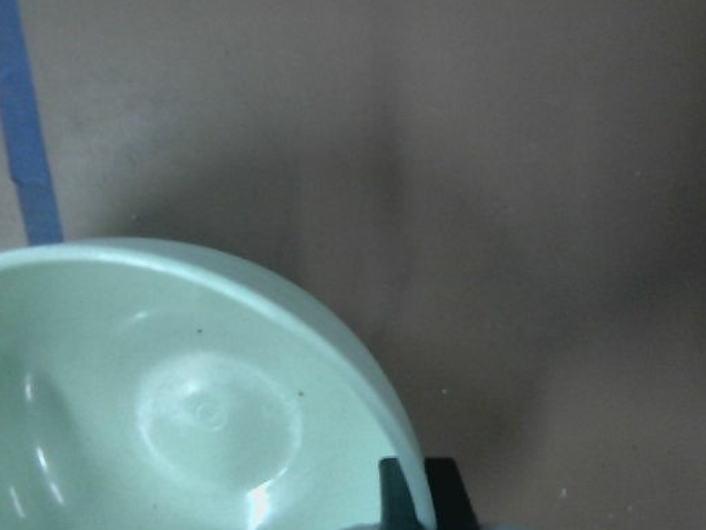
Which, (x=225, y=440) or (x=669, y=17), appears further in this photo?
(x=225, y=440)

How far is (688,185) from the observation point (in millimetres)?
154

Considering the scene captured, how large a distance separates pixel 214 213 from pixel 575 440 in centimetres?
11.8

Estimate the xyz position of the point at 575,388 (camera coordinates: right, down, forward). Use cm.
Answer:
(6.1, 3.4, 17.4)

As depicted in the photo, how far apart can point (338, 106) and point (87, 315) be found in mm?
81

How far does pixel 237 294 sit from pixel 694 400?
128 millimetres

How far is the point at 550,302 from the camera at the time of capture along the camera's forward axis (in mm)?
167

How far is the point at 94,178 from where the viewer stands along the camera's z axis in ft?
0.544

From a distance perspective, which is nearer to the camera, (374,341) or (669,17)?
(669,17)

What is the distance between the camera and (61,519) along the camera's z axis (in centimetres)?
17.8

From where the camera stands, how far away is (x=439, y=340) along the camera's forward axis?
6.79 inches

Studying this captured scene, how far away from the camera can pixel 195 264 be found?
134 mm

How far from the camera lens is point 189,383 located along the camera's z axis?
0.579 feet

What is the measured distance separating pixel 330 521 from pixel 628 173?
0.120 metres

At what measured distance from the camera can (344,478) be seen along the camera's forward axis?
0.172 metres

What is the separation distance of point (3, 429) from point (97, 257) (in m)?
0.069

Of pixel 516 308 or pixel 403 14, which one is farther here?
pixel 516 308

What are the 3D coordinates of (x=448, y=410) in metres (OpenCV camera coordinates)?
(0.027, 0.041, 0.179)

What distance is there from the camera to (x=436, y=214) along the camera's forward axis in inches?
6.36

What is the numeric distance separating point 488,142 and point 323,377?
2.87 inches

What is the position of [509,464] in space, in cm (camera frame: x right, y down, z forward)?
(4.5, 5.7, 18.3)
